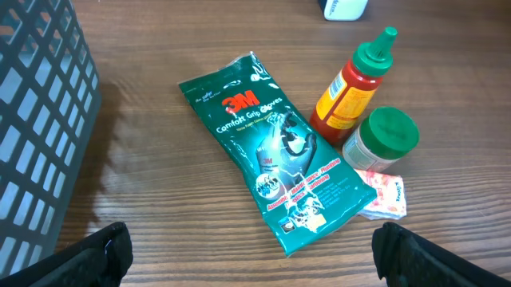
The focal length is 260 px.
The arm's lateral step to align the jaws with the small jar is 155 mm right.
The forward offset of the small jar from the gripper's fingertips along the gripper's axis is 211 mm.
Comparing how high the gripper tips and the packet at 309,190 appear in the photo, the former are lower.
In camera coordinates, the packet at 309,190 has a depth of 321 mm.
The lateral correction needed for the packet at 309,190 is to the right.
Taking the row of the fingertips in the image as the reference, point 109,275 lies below it.
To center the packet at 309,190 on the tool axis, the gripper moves 66 mm right and 121 mm down.
